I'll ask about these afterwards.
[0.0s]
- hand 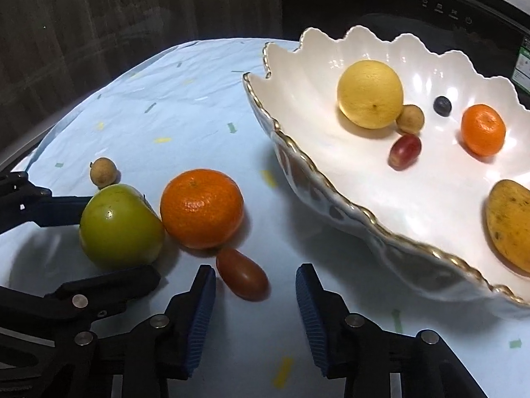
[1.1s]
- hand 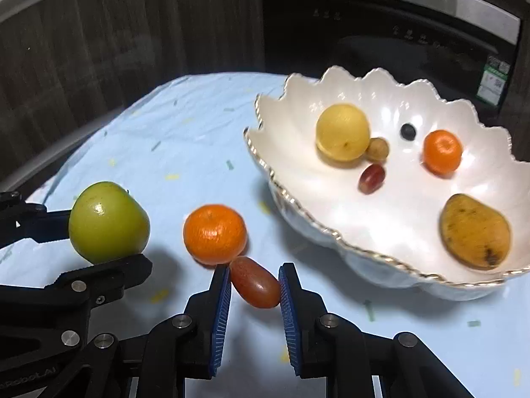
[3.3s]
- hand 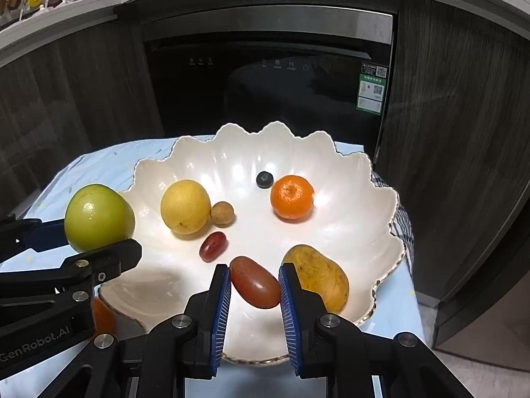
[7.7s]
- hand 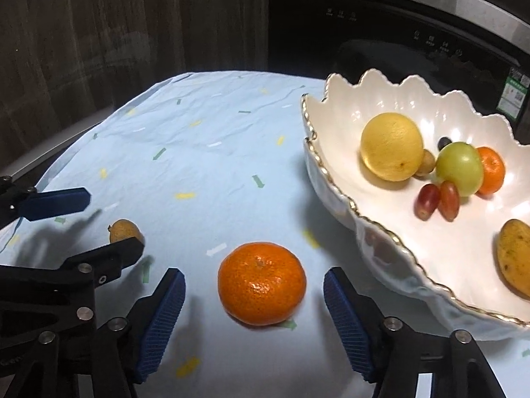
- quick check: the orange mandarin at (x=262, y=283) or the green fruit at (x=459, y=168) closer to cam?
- The orange mandarin
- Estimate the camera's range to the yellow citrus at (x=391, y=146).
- 6.8 in
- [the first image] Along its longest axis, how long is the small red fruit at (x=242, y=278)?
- 1.3 in
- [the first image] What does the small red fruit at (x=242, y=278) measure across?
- 0.7 in
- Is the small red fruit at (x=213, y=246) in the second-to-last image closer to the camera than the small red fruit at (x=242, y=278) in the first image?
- No
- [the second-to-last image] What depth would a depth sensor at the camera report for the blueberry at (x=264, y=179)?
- 12.8 in
